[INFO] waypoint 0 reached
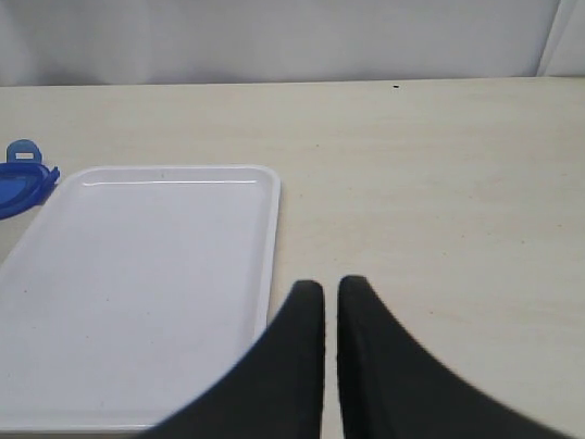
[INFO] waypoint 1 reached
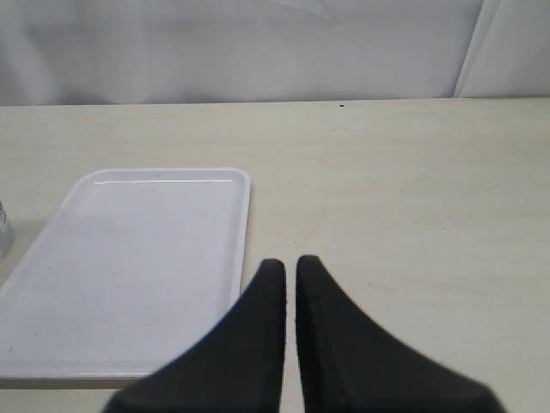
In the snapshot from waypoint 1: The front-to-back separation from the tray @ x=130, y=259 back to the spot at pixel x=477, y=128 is 8.3 inches.
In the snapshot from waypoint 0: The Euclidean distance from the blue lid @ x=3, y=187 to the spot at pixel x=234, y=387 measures 19.7 inches.
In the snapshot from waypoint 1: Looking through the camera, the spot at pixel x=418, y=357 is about 2.6 inches away.
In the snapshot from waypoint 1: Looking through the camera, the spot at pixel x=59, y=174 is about 20.5 inches away.
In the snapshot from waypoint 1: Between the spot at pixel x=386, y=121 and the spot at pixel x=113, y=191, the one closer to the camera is the spot at pixel x=113, y=191.
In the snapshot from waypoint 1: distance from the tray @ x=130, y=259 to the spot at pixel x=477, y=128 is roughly 19.6 inches
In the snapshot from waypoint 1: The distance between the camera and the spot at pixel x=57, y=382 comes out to 11.9 inches.
